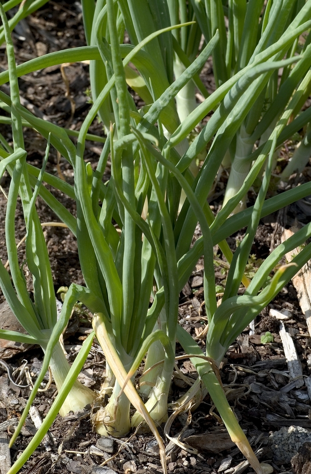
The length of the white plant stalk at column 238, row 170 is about 8 centimetres.
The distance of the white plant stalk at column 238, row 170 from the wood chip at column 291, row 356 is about 18 centimetres.
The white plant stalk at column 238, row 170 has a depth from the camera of 62 centimetres.
